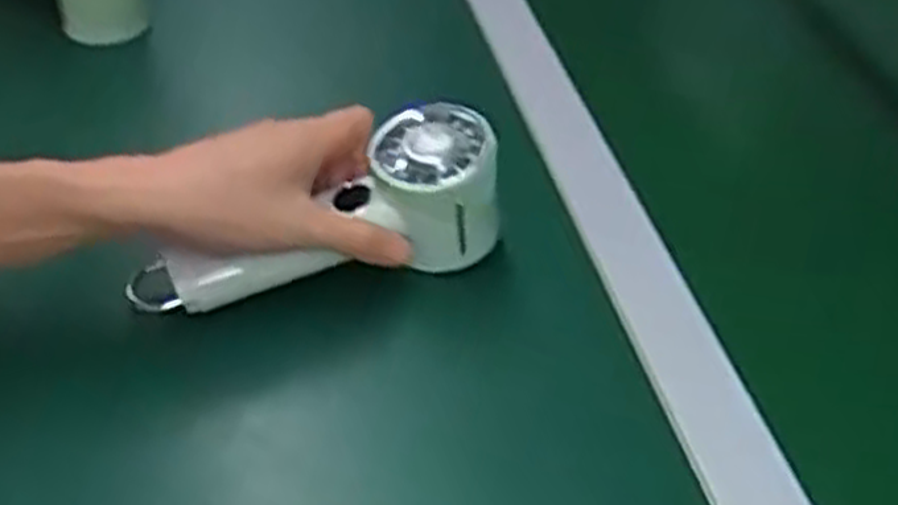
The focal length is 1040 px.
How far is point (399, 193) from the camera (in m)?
0.514
